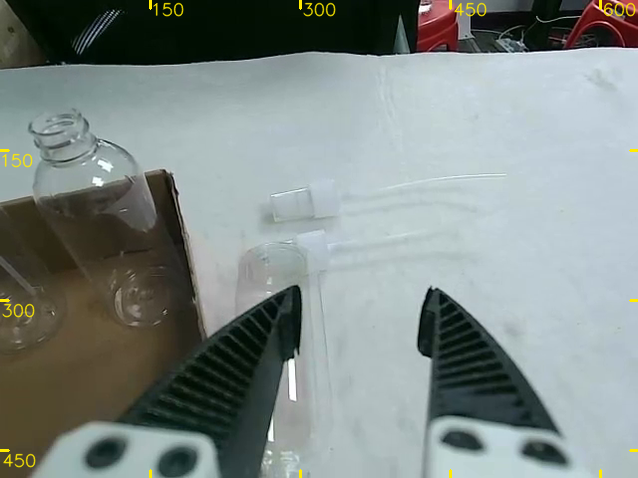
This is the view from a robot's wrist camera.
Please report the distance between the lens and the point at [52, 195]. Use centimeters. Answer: 16.1
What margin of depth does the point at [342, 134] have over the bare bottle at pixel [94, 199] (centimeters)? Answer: 18.7
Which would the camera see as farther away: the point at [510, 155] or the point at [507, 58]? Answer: point at [507, 58]
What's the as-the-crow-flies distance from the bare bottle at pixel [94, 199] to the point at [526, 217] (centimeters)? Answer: 24.7
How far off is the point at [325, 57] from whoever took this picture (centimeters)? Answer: 43.5
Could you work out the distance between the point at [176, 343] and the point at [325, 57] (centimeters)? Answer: 31.8
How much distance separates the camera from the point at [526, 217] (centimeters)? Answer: 29.1
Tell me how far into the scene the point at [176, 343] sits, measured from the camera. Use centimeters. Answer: 22.6
